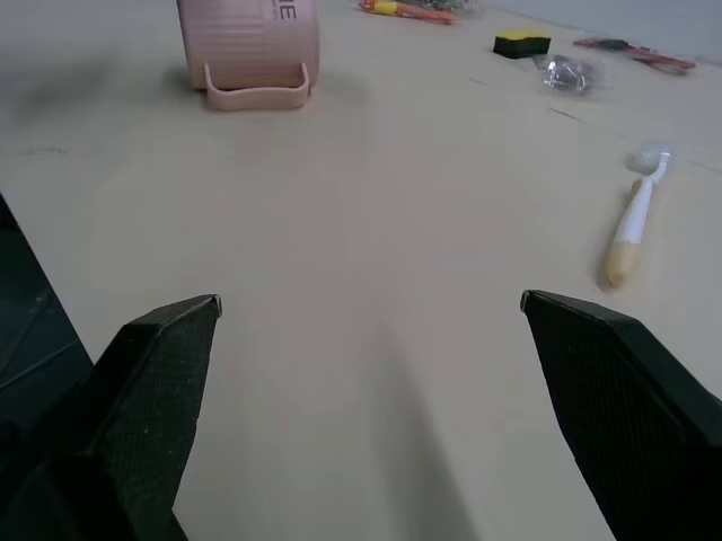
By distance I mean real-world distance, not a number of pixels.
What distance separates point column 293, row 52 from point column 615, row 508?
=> 34.5 cm
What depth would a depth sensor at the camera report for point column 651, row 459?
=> 6.1 cm
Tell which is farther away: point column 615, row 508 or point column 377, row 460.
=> point column 377, row 460
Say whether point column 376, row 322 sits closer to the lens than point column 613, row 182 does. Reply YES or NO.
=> YES
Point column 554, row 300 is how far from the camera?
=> 9.3 cm
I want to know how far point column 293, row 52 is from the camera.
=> 33.4 cm
